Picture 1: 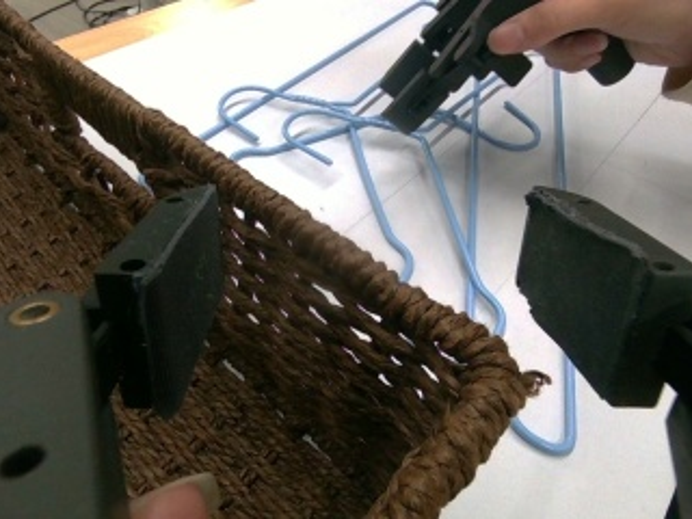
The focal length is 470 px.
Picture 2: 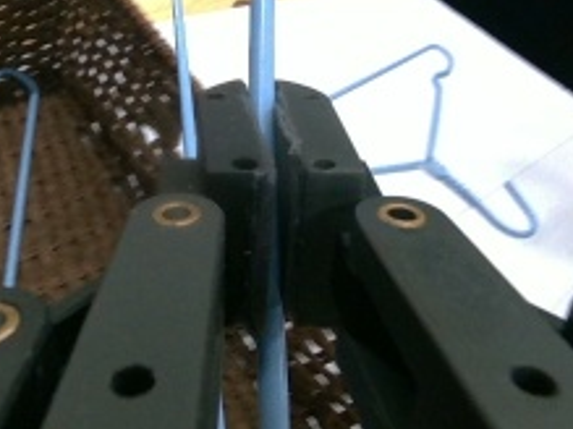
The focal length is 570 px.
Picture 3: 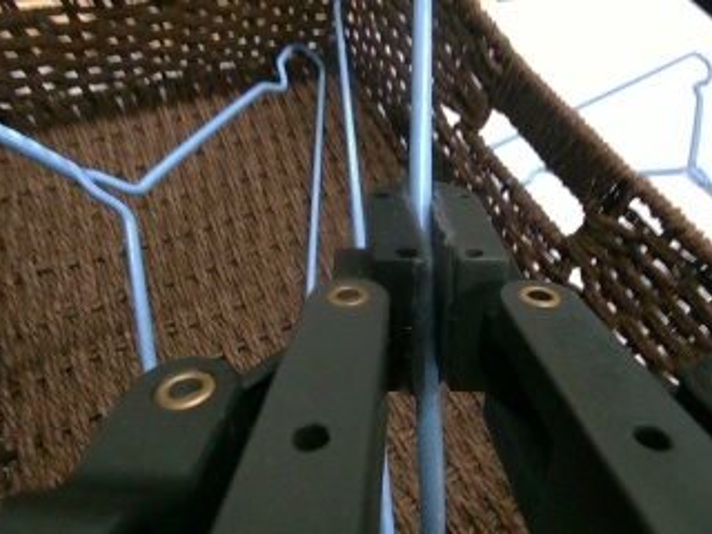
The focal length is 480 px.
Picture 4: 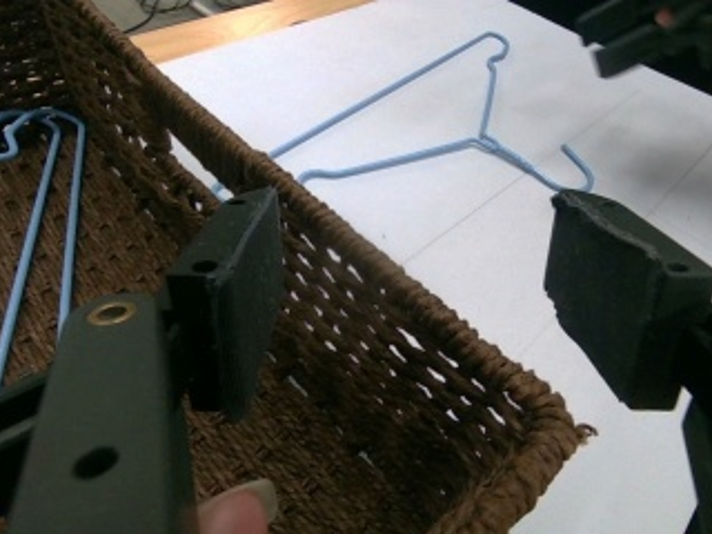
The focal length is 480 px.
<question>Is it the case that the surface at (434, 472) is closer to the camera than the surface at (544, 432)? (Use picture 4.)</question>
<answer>No.</answer>
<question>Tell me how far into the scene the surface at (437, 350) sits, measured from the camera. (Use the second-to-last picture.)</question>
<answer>Around 3.8 in.</answer>
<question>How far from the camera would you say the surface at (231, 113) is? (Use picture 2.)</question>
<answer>The depth is 4.1 in.</answer>
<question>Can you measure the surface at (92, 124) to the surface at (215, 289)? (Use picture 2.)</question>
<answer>Just about 13.4 in.</answer>
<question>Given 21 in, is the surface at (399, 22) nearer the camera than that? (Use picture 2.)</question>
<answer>No.</answer>
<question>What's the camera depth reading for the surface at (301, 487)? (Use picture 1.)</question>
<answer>Depth: 7.3 in.</answer>
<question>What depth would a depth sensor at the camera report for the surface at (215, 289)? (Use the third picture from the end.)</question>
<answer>Somewhere near 2.6 in.</answer>
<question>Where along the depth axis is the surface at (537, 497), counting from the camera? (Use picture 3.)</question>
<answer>It's 2.6 in away.</answer>
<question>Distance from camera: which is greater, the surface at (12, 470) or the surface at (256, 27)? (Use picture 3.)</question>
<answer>The surface at (256, 27) is the farther one.</answer>
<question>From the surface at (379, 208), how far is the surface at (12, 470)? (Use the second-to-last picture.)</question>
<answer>Approximately 7.3 in.</answer>
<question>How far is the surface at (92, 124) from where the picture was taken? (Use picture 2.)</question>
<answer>14.7 in from the camera.</answer>
